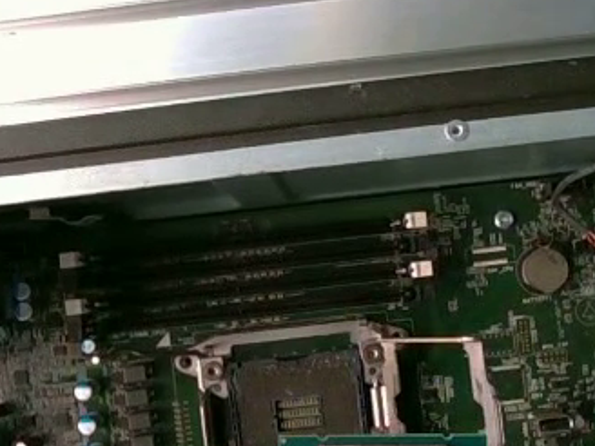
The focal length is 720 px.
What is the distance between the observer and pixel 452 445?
157mm

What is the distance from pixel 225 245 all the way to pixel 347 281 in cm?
5.6

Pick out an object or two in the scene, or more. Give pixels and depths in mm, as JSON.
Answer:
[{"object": "thin silvery cpu cover", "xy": [438, 383], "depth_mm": 308}, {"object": "green motherboard", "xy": [543, 426], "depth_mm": 301}]

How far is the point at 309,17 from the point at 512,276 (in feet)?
0.486

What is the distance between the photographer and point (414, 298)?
0.309m

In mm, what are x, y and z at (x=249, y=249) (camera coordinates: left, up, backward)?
(21, -12, -318)

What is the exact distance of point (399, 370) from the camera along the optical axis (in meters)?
0.310

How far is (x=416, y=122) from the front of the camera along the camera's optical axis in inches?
6.61

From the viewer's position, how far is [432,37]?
0.326m

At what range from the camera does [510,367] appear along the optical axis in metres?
0.306

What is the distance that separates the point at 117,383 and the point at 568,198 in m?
0.215

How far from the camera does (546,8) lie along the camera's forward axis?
0.322 meters

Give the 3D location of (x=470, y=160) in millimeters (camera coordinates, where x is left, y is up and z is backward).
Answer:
(-65, 23, -265)

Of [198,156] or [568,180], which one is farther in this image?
[568,180]

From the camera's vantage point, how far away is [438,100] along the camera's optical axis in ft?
0.555

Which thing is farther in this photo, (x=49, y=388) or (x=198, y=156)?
(x=49, y=388)

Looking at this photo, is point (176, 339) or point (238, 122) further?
point (176, 339)
